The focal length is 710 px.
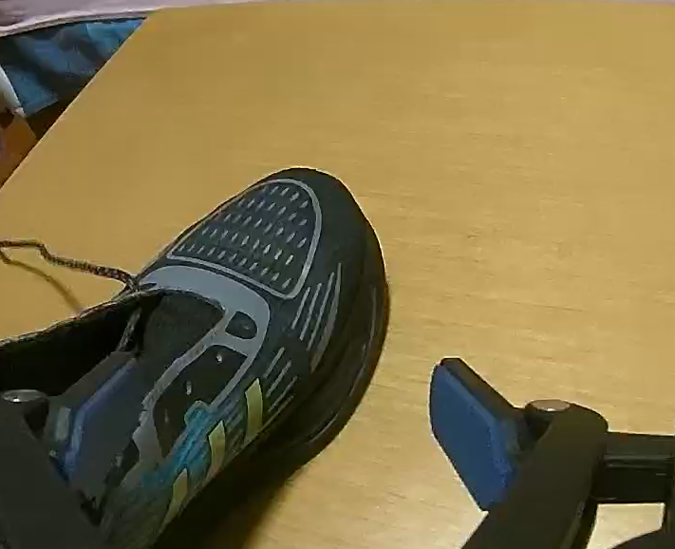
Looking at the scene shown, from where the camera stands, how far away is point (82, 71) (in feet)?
2.294

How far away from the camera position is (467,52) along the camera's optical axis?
1.397 ft

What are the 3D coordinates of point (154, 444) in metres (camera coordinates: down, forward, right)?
(0.053, 0.206, -0.055)

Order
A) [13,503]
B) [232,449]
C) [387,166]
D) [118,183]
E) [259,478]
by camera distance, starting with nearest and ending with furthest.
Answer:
1. [13,503]
2. [232,449]
3. [259,478]
4. [387,166]
5. [118,183]

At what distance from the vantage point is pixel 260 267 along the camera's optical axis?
27.3cm

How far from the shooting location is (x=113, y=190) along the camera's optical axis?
0.422m

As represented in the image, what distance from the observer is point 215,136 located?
1.414ft

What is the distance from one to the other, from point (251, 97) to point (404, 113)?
109 mm

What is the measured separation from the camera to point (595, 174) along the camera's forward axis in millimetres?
338

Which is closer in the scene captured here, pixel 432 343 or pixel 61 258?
pixel 432 343

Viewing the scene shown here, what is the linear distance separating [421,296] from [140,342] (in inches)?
5.10

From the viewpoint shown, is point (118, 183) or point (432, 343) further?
point (118, 183)

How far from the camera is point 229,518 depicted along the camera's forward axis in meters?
0.268

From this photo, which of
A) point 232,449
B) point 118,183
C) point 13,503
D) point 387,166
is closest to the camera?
point 13,503

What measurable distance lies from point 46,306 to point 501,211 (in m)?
0.249

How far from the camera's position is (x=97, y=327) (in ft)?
0.818

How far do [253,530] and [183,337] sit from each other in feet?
0.274

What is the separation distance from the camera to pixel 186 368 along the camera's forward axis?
229mm

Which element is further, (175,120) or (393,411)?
(175,120)

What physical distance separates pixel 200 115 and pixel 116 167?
0.065 metres

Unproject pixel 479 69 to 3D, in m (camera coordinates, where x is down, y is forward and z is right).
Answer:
(-0.123, 0.412, 0.088)

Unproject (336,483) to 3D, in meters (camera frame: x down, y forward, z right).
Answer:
(0.082, 0.270, 0.000)
